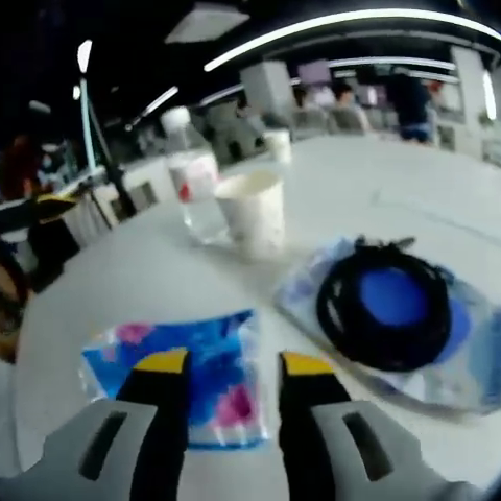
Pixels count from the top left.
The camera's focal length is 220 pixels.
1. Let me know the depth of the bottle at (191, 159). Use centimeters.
23.0 centimeters
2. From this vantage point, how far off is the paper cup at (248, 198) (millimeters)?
179 millimeters
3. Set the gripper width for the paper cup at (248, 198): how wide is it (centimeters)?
5.5 centimeters
